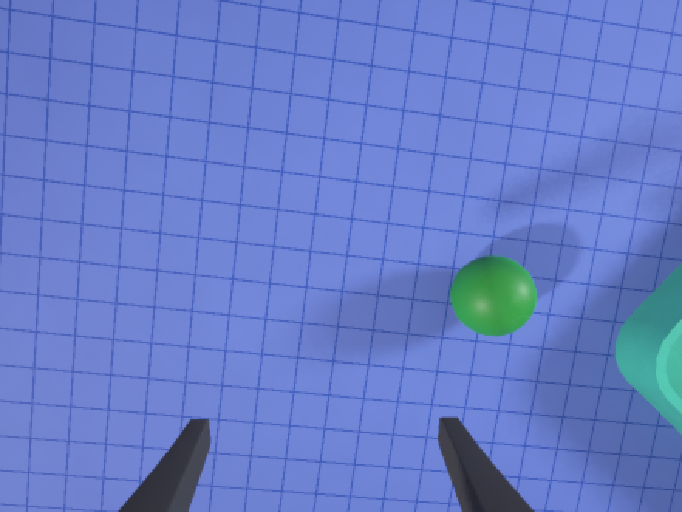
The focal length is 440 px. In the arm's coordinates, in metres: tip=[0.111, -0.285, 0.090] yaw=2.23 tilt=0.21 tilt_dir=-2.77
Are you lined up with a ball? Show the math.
Ball: at (494, 296)
Where the gripper would land: (311, 332)
Offset right in the picture ≈ 0.082 m
Offset up in the picture ≈ 0.025 m
Picture right, in the arm's axes = (cos(yaw), sin(yaw)) = (cos(2.23), sin(2.23)) = (-0.612, 0.790)
Picture up, in the arm's axes = (-sin(yaw), cos(yaw)) = (-0.790, -0.612)
Move = offset right × picture right + offset up × picture up = 0.082 × (-0.612, 0.790) + 0.025 × (-0.790, -0.612) = (-0.070, 0.049) m
Target = tip + move = (0.111, -0.285) + (-0.070, 0.049) = (0.041, -0.236) m
Distance to move = √((-0.070)² + 0.049²) = 0.085 m
Lined up (within 0.02 m)? 0.085 ≥ 0.02, so no
